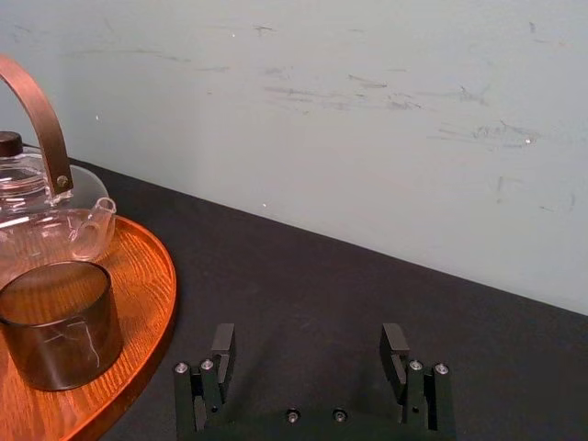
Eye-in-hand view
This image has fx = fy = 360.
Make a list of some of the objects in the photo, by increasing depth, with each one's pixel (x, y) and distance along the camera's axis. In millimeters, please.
1. brown glass cup: [61, 331], 211 mm
2. clear glass teapot: [52, 209], 295 mm
3. round wooden tray: [141, 268], 352 mm

